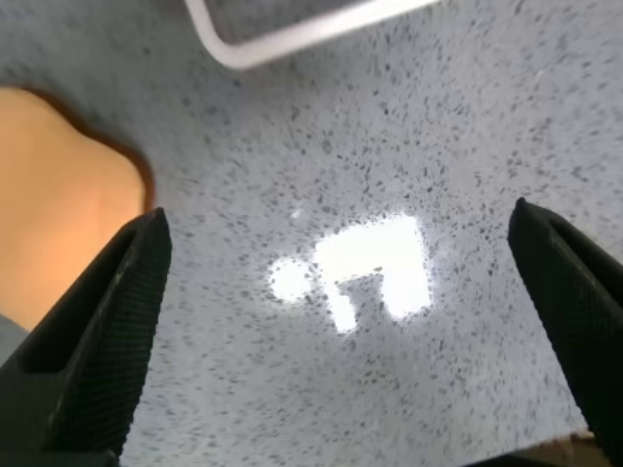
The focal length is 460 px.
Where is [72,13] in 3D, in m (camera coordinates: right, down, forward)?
(-0.119, -0.109, 0.225)

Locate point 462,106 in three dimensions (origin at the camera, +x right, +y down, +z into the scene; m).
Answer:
(0.083, -0.070, 0.253)

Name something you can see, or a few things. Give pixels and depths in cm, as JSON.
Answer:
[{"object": "handle", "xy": [285, 37], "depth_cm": 19.7}]

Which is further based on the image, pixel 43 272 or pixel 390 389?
pixel 390 389

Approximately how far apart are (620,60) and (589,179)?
66 millimetres

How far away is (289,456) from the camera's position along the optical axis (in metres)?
0.30

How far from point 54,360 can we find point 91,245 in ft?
0.57

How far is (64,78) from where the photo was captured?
0.762ft

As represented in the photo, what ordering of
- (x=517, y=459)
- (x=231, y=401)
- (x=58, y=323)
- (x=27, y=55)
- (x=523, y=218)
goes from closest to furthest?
(x=58, y=323) < (x=523, y=218) < (x=27, y=55) < (x=231, y=401) < (x=517, y=459)

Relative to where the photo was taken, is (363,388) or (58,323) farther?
(363,388)

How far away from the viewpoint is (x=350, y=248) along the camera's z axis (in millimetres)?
269

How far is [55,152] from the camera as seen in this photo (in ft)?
0.72

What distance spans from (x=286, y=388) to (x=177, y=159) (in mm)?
156

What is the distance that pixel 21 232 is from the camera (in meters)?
0.23

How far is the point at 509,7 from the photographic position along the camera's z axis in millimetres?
241

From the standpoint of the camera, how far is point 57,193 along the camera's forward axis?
22.3 centimetres

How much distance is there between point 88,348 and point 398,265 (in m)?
0.22

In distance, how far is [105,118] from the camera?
239 millimetres
